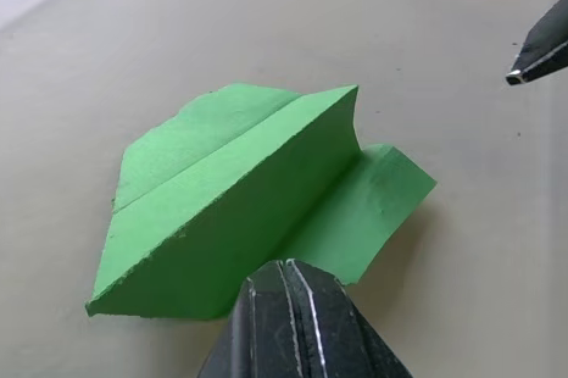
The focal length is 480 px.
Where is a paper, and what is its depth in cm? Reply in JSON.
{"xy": [256, 177], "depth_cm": 14.2}
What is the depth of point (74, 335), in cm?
15.2
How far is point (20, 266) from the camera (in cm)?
16.5
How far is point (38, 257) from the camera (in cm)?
16.8
